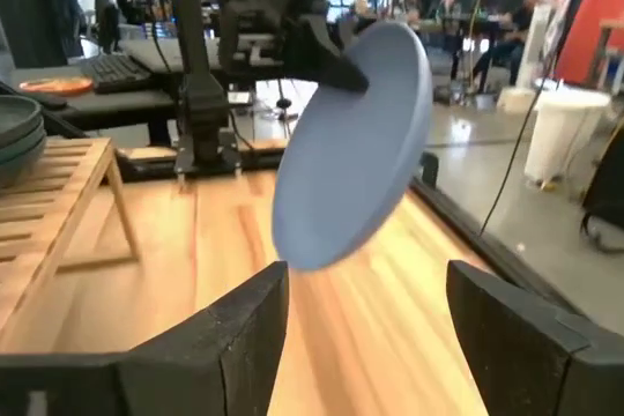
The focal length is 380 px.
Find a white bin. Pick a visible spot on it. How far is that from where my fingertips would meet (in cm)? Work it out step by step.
Where the fingertips would meet: at (374, 272), depth ≈ 10.9 cm
White bin: at (565, 132), depth ≈ 262.8 cm
Ahead = object depth - fingertip depth = 262.8 - 10.9 = 251.9 cm
Right of the fingertips ≈ 160.0 cm
Down from the fingertips ≈ -56.2 cm
Straight-line distance = √(ahead² + right² + down²) = √(251.9² + 160.0² + (-56.2)²) = 303.7 cm
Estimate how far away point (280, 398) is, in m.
0.341
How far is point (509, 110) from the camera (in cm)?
468.8
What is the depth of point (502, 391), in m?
0.078
